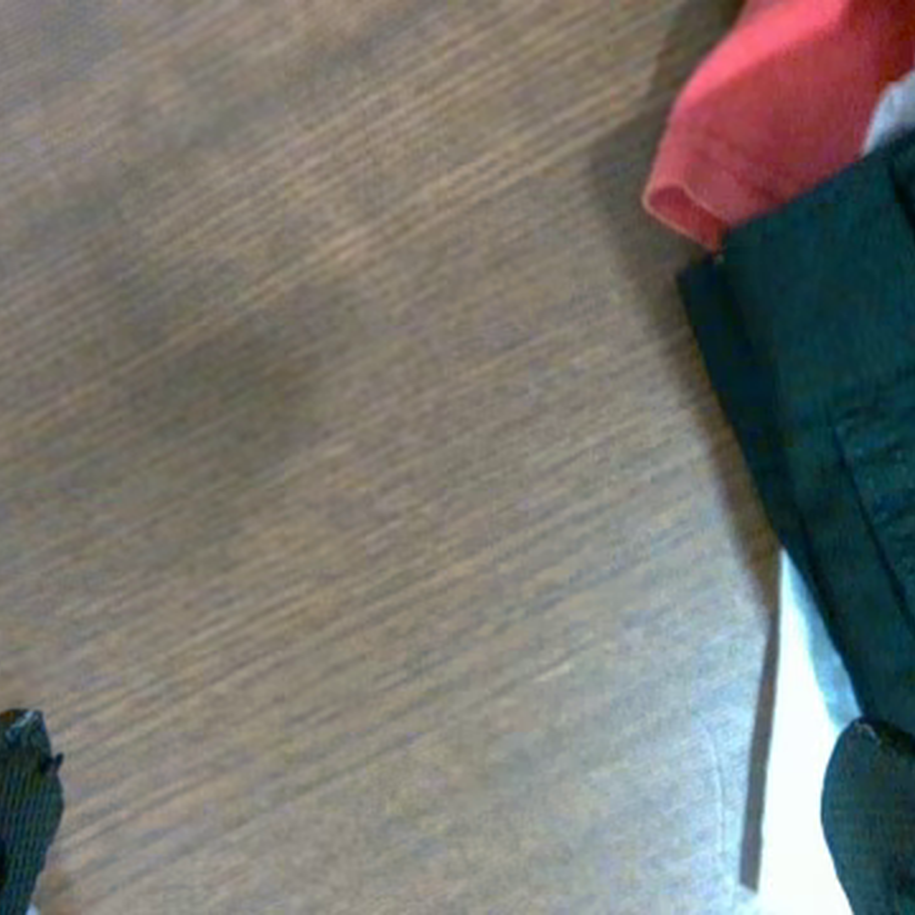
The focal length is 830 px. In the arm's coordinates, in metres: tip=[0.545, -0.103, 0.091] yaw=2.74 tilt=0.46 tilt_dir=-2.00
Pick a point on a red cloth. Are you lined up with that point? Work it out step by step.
Red cloth: at (779, 100)
Going straight down, the gripper lands at: (436, 619)
Gap right in the picture ≈ 0.074 m
Gap up in the picture ≈ 0.116 m
Picture right, in the arm's axes = (cos(yaw), sin(yaw)) = (cos(2.74), sin(2.74)) = (-0.920, 0.391)
Picture up, in the arm's axes = (-sin(yaw), cos(yaw)) = (-0.391, -0.920)
Move = gap right × picture right + gap up × picture up = 0.074 × (-0.920, 0.391) + 0.116 × (-0.391, -0.920) = (-0.113, -0.078) m
Goal = tip + move = (0.545, -0.103) + (-0.113, -0.078) = (0.432, -0.181) m
Length of the move = √((-0.113)² + (-0.078)²) = 0.137 m
Lined up (within 0.02 m)? 0.137 ≥ 0.02, so no
